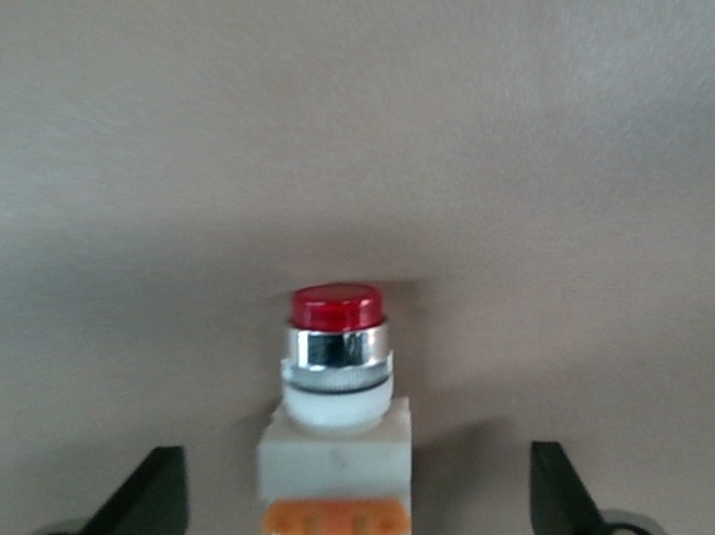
From the wrist camera view, how far is the red button from the fingertips?
~5.0 cm.
